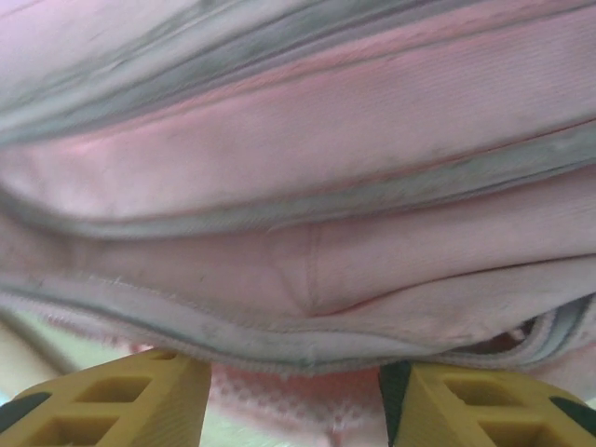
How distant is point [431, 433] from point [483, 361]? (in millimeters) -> 20 mm.
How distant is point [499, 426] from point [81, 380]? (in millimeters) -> 74 mm.
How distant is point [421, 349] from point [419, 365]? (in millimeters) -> 3 mm.
